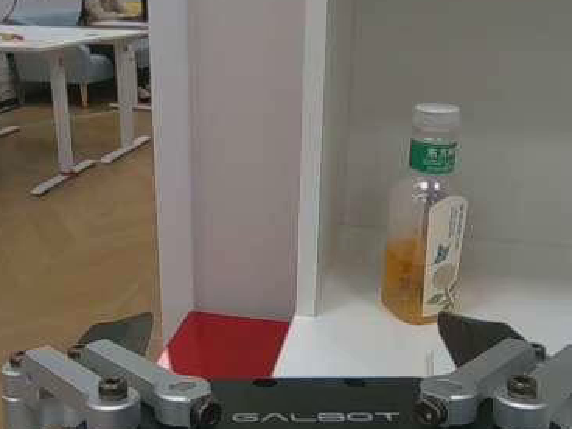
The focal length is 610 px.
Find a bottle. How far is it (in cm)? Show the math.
Location: (426, 221)
Opposite edges: (413, 323), (441, 102)
Apparent size = sqrt((441 - 413)**2 + (323 - 102)**2) = 223 px
Real size ~ 20.5 cm
Distance from the camera = focal length * real size / apparent size = 610 * 20.5 / 223 = 56.1 cm
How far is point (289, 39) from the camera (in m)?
0.752
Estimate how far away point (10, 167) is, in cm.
345.4
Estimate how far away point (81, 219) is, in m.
2.740
